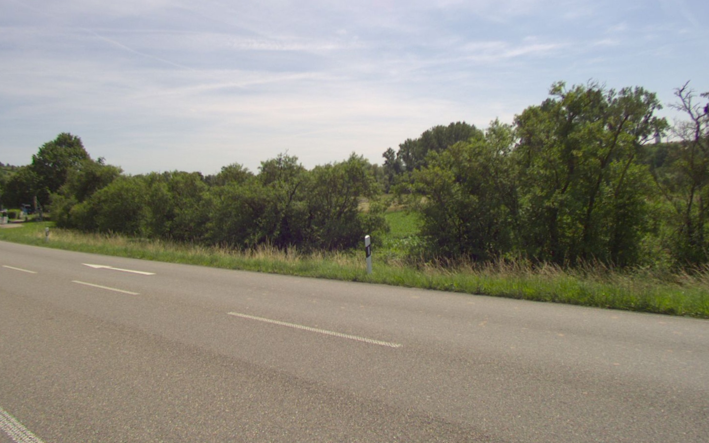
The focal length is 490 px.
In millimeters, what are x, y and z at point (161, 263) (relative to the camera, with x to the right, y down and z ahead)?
(-6623, 1401, 16272)

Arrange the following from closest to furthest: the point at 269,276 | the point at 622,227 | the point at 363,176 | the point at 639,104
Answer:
1. the point at 269,276
2. the point at 639,104
3. the point at 622,227
4. the point at 363,176

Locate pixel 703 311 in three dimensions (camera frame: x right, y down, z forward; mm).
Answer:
(4936, 1238, 7506)

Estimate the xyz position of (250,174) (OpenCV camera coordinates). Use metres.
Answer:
(-5.41, -2.36, 24.89)

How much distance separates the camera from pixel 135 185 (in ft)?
133

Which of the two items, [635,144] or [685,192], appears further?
[635,144]

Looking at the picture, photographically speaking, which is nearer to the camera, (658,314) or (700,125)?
(658,314)

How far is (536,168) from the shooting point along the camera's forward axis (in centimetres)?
1904

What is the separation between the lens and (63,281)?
37.3ft

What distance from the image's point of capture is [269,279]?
11.8m

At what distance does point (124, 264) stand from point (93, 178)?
34.0 m

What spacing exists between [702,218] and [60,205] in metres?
67.6

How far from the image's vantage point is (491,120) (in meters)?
18.5

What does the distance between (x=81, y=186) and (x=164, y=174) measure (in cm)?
1774

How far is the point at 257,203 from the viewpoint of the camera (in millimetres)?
23765

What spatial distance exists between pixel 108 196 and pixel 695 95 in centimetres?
3744

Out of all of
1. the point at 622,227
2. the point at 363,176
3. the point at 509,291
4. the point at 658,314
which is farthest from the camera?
the point at 363,176

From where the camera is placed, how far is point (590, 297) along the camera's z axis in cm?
850

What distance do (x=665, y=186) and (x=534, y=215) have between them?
4070 mm

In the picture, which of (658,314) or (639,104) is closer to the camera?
(658,314)

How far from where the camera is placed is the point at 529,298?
29.3ft

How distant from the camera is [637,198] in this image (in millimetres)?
15813

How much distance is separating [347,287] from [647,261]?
10295 millimetres
